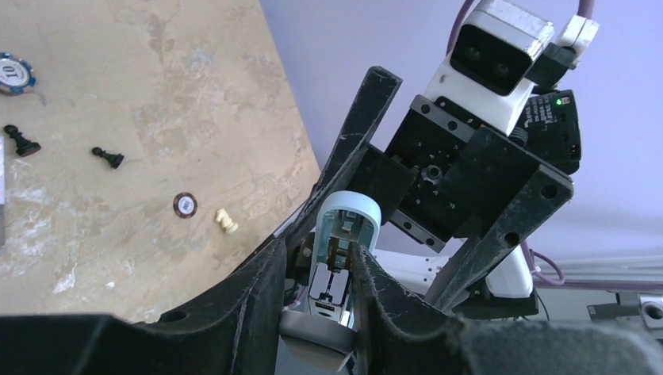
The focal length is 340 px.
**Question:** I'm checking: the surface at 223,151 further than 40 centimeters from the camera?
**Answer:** yes

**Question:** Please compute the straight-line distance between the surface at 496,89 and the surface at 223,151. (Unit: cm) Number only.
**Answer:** 49.0

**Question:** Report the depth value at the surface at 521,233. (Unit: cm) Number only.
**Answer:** 18.5

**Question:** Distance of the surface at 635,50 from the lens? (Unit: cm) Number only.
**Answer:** 55.0

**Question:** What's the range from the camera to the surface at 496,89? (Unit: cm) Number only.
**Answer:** 20.0

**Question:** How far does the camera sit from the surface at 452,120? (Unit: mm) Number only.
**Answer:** 212

